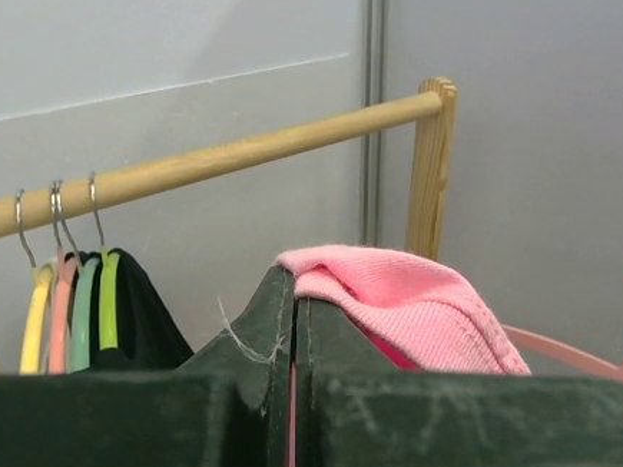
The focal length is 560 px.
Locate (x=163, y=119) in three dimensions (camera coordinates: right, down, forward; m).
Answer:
(-0.185, -0.143, 0.696)

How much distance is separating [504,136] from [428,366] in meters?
0.748

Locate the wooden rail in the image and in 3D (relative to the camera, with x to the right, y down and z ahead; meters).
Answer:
[201, 164], at (-0.094, -0.059, 0.476)

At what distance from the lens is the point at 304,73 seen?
0.825 metres

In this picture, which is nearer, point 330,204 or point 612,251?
point 612,251

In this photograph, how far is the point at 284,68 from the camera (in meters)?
0.797

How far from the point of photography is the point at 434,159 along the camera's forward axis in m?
0.675

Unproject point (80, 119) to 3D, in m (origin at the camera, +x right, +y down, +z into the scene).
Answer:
(-0.261, -0.129, 0.626)

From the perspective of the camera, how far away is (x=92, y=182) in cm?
42.9

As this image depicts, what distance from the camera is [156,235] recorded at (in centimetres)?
73.9

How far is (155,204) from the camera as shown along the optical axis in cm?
72.2

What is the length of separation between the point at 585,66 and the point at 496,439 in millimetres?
764

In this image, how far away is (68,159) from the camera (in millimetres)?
631

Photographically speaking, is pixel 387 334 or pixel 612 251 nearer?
pixel 387 334

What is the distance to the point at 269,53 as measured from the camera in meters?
0.776

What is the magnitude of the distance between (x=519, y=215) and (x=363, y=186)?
0.927 ft

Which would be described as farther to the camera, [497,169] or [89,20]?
[497,169]

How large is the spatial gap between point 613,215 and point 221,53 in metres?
0.549
